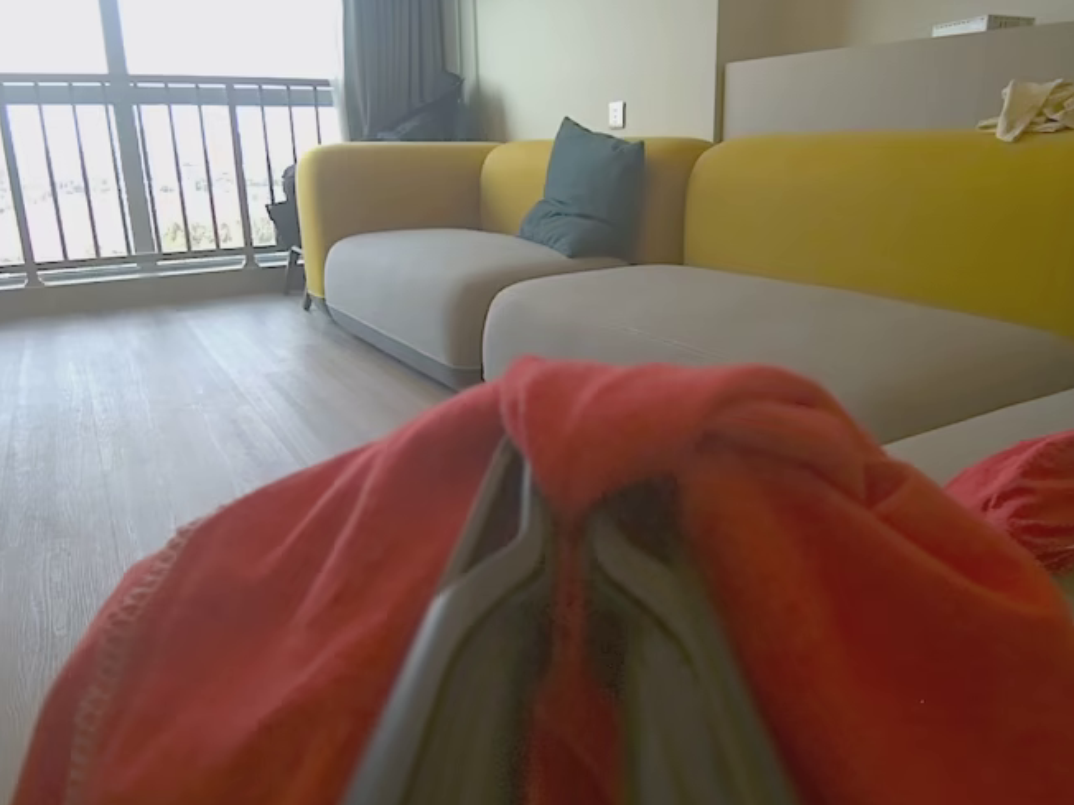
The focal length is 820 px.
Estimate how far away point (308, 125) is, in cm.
366.8
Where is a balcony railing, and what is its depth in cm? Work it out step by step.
Position in the image: (30, 175)
Edges: (75, 76), (75, 269)
Size in pixels = 269 - 76 = 193 px
Actual size ≈ 75.8 cm
Distance from the camera = focal length · actual size / size in pixels = 820 · 75.8 / 193 = 322.1 cm
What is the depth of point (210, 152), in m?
3.470
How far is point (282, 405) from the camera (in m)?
2.064
